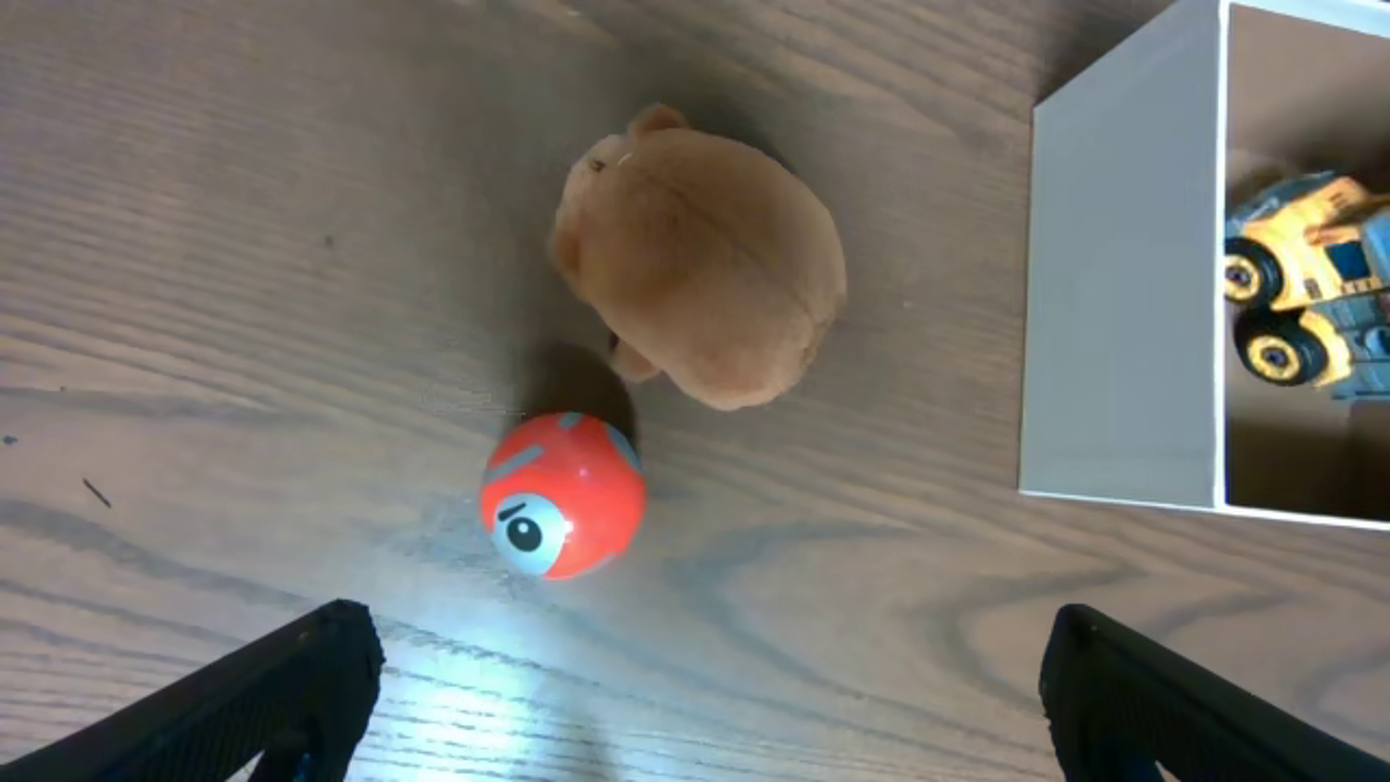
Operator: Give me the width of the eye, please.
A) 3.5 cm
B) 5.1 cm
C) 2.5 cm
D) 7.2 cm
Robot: C
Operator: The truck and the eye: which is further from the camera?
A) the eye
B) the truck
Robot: B
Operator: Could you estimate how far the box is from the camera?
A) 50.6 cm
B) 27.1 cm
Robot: B
